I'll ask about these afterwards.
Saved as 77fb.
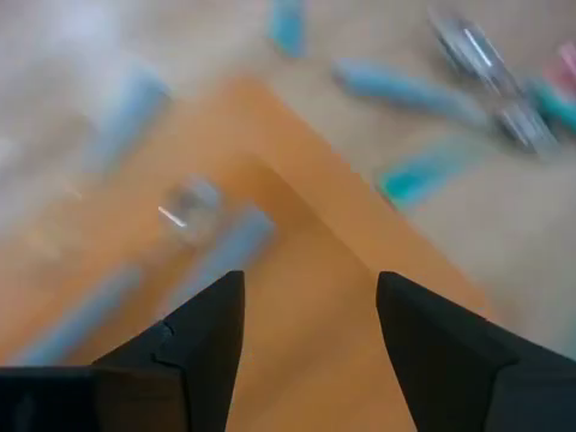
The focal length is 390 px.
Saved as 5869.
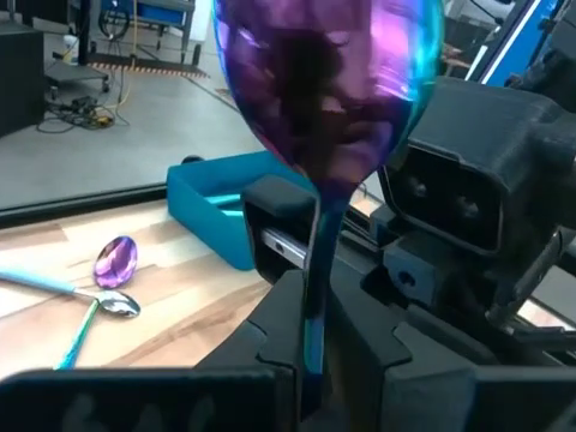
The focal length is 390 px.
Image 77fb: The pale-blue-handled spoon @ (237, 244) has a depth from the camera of twenty-four centimetres.
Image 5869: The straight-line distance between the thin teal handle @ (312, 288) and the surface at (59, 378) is six centimetres.
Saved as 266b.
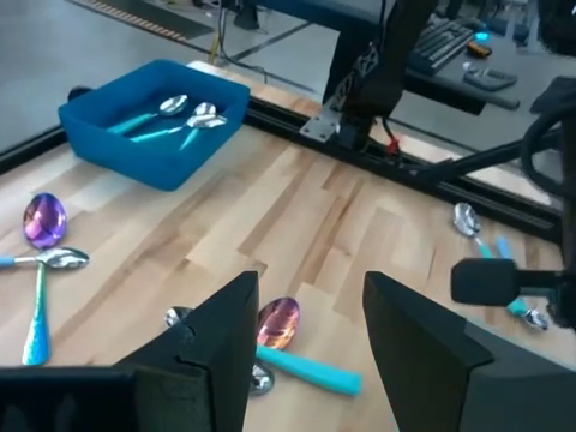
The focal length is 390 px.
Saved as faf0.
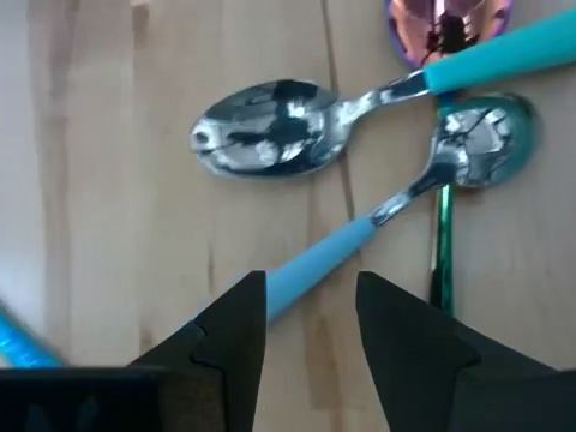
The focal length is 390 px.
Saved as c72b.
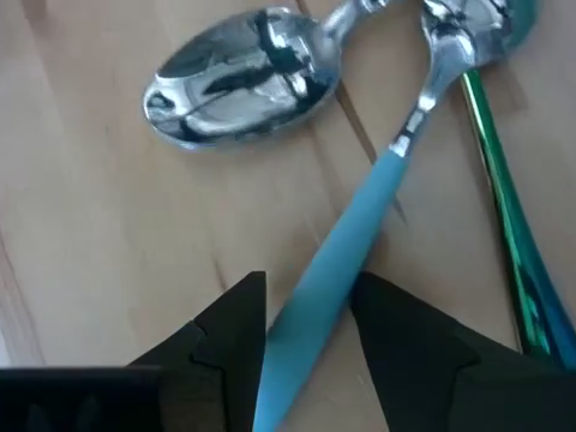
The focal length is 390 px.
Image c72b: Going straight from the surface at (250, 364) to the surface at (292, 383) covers two centimetres.
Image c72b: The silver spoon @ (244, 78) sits ten centimetres from the camera.
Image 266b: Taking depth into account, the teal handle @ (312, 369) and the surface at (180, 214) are twenty-six centimetres apart.
